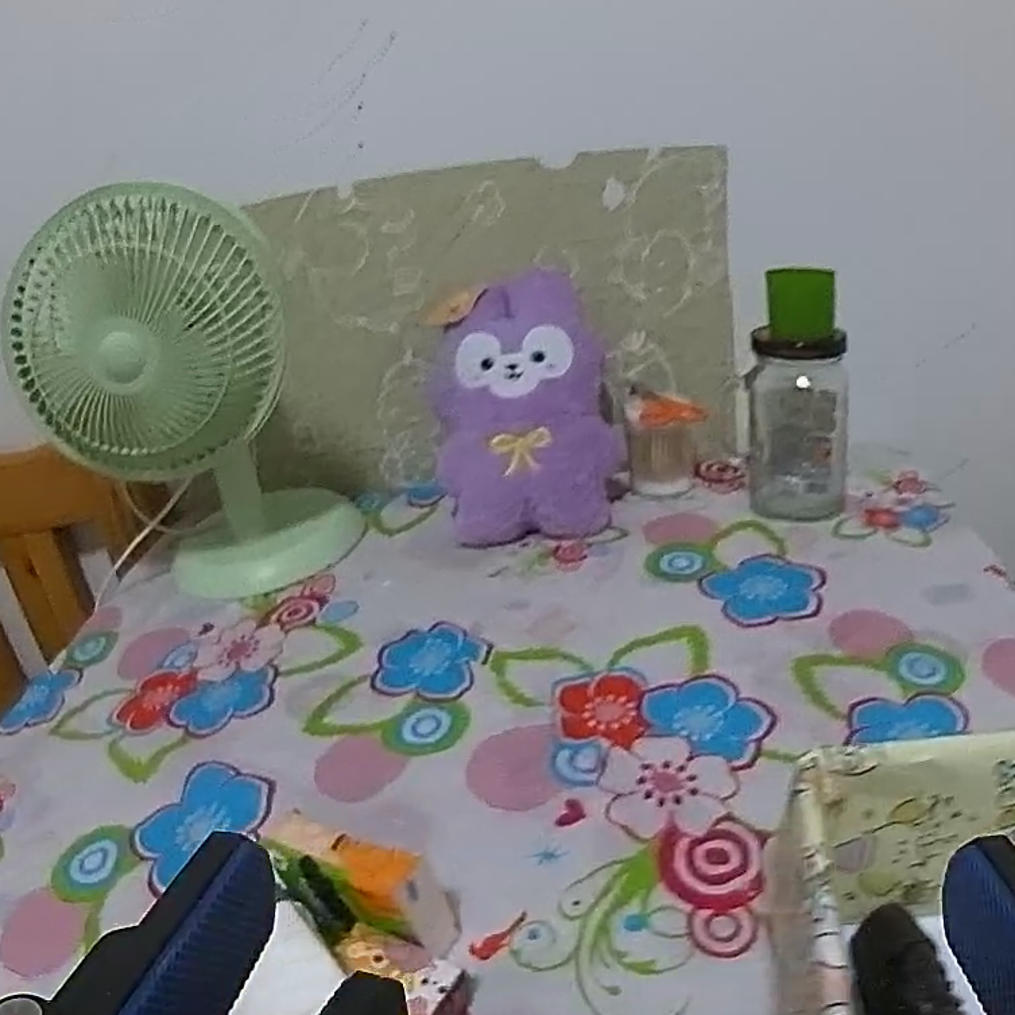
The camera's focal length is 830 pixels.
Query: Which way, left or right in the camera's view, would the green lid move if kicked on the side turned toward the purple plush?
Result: right
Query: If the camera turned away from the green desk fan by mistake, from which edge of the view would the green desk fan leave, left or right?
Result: left
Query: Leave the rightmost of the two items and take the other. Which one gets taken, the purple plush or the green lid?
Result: the purple plush
